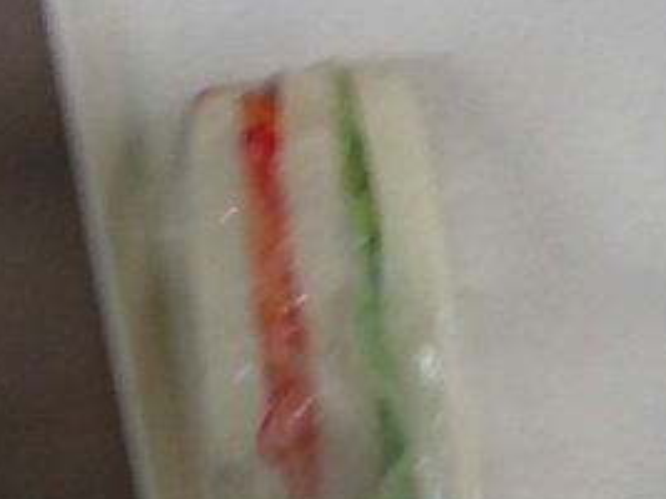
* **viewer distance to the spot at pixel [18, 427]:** 243 millimeters
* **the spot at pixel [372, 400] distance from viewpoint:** 154 millimeters
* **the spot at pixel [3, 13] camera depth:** 216 millimeters
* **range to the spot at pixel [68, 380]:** 240 millimeters
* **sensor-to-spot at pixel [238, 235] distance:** 168 millimeters
